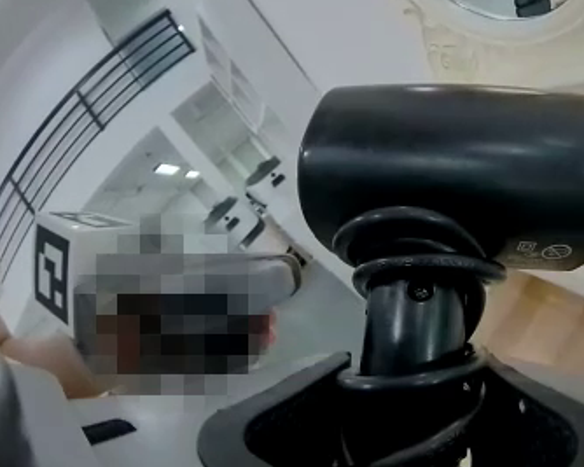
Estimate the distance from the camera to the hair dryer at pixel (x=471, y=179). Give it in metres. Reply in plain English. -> The estimated depth of the hair dryer at pixel (x=471, y=179) from the camera is 0.069 metres.
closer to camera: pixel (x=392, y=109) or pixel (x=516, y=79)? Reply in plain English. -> Comparing pixel (x=392, y=109) with pixel (x=516, y=79), the nearer to the camera is pixel (x=392, y=109).
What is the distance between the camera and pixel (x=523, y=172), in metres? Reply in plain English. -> Pixel (x=523, y=172) is at a depth of 0.058 metres.
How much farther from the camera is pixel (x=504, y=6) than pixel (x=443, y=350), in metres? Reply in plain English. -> From the viewpoint, pixel (x=504, y=6) is farther than pixel (x=443, y=350) by approximately 0.242 metres.
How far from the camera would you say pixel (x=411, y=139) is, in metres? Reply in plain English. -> From where the picture was taken, pixel (x=411, y=139) is about 0.079 metres away.
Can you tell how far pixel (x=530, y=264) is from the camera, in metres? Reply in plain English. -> From the lens, pixel (x=530, y=264) is about 0.071 metres away.
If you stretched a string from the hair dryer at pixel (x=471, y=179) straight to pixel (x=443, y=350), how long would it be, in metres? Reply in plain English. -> The 3D distance between the hair dryer at pixel (x=471, y=179) and pixel (x=443, y=350) comes to 0.059 metres.
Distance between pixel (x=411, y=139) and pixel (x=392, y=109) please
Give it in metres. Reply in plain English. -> The straight-line distance between pixel (x=411, y=139) and pixel (x=392, y=109) is 0.016 metres.
